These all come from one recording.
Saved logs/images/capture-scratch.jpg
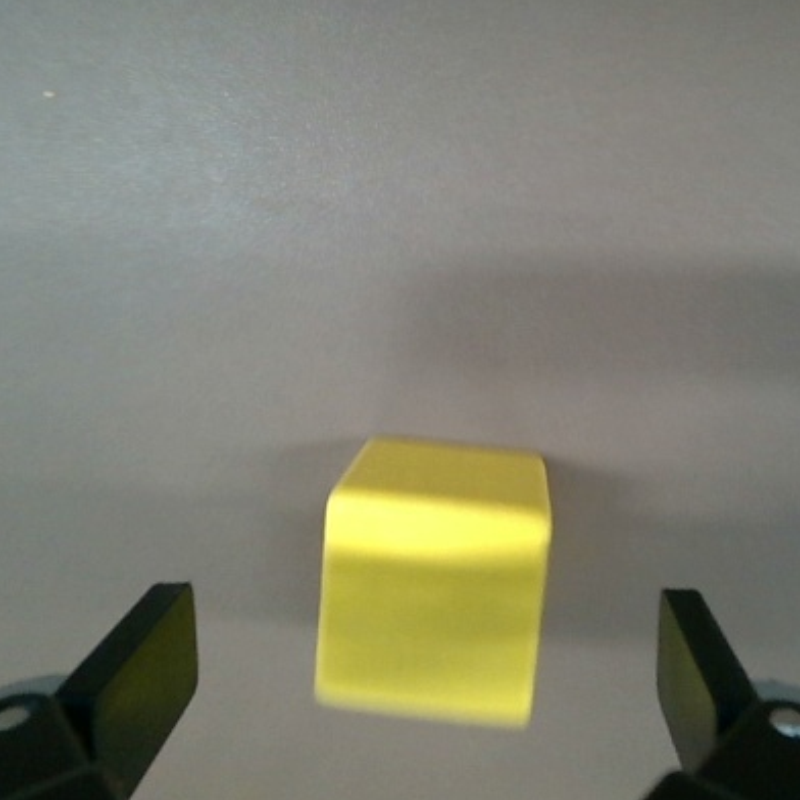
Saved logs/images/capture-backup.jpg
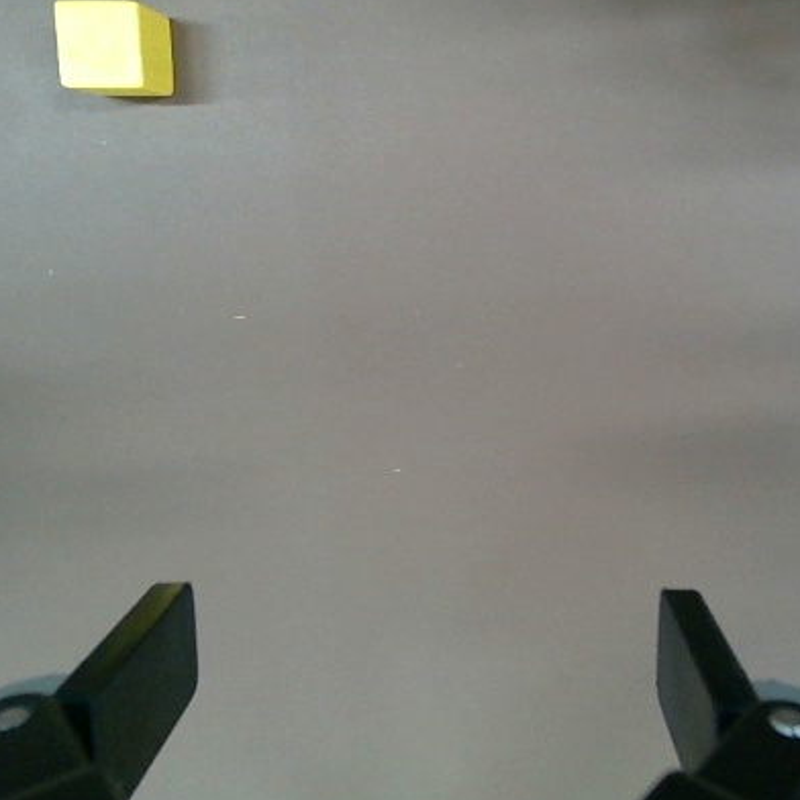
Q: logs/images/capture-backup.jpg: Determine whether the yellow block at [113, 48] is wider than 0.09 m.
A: No
